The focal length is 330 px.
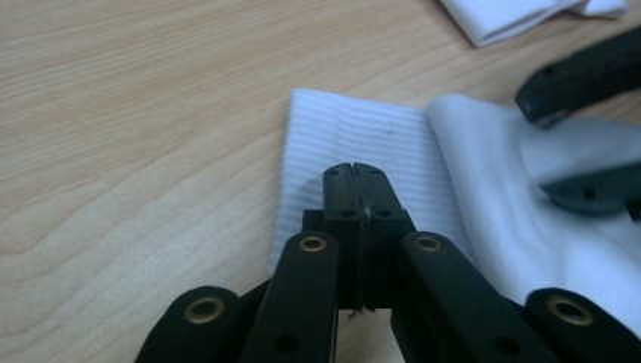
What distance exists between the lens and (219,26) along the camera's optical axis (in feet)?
0.50

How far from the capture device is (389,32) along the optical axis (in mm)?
155

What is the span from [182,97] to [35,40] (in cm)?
7.6

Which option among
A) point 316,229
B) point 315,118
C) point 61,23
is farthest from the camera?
point 61,23

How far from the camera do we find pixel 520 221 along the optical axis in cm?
10.0

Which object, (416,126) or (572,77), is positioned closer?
(572,77)

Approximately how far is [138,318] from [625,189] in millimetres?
149

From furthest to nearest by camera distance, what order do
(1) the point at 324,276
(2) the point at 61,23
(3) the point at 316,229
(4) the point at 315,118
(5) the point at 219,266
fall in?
(2) the point at 61,23 > (4) the point at 315,118 > (5) the point at 219,266 > (3) the point at 316,229 > (1) the point at 324,276

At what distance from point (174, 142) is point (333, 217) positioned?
0.08m

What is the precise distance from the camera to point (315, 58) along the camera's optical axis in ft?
0.48

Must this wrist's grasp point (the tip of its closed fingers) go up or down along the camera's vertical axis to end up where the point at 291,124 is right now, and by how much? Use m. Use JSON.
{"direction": "up", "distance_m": 0.029}

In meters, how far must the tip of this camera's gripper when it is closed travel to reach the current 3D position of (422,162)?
0.03

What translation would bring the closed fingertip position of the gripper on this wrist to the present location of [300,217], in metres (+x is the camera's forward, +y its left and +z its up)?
(-0.009, 0.016, -0.004)

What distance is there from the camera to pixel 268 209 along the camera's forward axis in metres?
0.11

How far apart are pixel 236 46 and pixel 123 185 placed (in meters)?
0.08

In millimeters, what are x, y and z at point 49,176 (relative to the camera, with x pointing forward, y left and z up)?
(116, 97, 2)

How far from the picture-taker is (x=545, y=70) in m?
0.11

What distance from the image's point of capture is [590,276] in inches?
3.45

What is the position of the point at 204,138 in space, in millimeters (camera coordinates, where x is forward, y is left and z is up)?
(126, 44, 17)

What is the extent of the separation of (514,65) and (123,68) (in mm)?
173

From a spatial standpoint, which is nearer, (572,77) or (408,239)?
(408,239)

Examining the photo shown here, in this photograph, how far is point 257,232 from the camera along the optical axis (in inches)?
4.36

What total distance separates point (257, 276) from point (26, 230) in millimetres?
79

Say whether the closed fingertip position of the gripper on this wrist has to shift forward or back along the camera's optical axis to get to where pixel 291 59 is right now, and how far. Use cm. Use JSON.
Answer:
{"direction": "forward", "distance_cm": 3.2}

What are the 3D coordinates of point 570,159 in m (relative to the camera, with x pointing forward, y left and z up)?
(0.120, -0.092, 0.008)

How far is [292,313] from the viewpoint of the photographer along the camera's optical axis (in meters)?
0.05

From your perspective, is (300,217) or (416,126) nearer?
(300,217)
